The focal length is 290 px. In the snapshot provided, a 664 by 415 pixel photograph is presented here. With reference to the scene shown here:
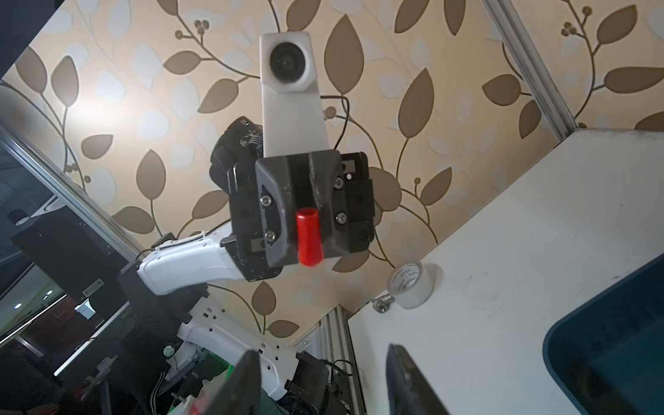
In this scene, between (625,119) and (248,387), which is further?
(625,119)

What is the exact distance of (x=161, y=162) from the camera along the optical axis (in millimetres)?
722

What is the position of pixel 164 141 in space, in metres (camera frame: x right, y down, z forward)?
(-0.428, -0.157, 0.710)

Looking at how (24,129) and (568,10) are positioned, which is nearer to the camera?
(568,10)

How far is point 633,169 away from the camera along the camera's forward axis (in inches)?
20.50

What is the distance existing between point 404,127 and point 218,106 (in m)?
0.469

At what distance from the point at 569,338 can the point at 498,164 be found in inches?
20.24

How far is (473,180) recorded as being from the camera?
0.780 metres

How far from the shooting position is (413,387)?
0.080 meters

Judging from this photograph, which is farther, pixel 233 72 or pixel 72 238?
pixel 72 238

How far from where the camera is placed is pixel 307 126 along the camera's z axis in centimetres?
22.4

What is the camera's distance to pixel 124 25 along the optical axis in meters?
0.638

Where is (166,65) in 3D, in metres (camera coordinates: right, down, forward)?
(-0.399, -0.320, 0.665)

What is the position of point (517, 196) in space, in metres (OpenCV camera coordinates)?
(0.422, -0.025, 0.673)

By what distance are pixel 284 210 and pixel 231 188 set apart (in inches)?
3.34

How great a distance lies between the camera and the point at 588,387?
353 mm

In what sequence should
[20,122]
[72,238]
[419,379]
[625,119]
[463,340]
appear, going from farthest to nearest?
[72,238] → [20,122] → [625,119] → [463,340] → [419,379]

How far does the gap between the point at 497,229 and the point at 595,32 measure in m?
0.382

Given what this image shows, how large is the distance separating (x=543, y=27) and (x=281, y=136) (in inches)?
27.96

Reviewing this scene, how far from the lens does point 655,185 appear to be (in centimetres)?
47.5

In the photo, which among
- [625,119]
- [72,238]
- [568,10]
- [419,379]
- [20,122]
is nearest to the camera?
[419,379]

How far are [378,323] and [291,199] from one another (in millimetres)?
597

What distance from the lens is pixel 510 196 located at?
689 mm
